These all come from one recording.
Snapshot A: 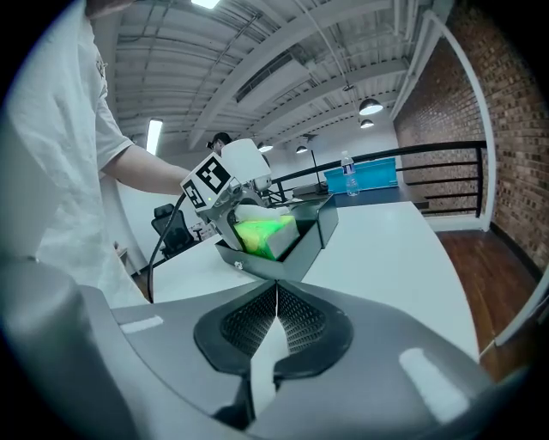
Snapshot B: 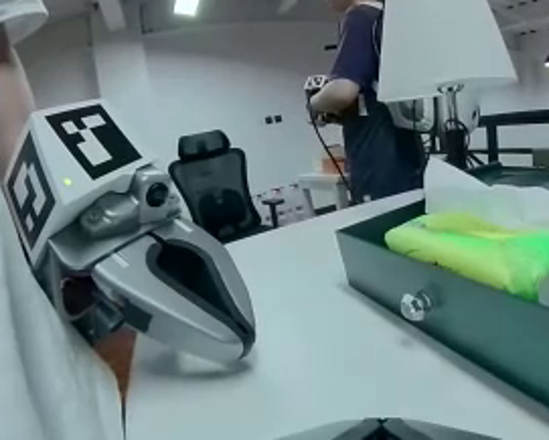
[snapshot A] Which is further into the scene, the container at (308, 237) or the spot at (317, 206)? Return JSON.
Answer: {"answer": "spot at (317, 206)"}
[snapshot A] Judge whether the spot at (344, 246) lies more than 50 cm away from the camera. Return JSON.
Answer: {"answer": false}
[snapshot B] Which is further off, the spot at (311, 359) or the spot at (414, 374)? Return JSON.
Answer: {"answer": "spot at (311, 359)"}
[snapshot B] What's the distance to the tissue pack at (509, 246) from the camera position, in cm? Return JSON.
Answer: {"answer_cm": 13.9}
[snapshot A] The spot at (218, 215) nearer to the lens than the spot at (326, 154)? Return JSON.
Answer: {"answer": true}
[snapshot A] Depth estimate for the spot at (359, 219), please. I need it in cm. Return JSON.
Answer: {"answer_cm": 32.7}
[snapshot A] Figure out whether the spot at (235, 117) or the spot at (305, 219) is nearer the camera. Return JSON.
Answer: {"answer": "spot at (305, 219)"}
